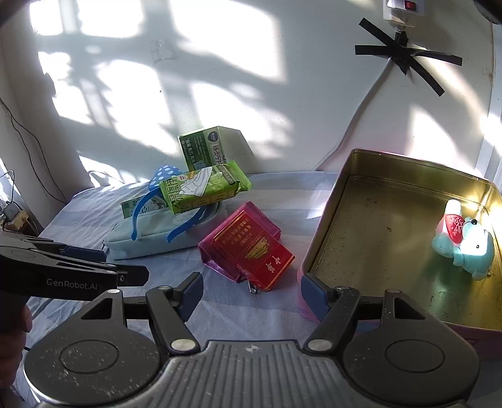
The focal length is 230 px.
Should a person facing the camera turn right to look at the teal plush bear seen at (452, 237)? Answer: no
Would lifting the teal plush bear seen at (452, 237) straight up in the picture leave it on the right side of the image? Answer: yes
